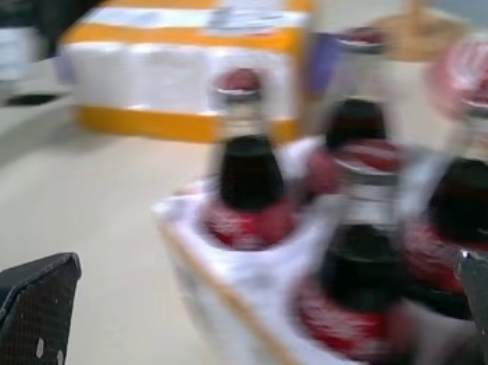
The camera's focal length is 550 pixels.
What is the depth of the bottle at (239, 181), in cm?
29.7
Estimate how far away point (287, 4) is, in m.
0.579
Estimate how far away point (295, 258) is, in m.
0.305
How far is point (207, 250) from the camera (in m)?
0.309
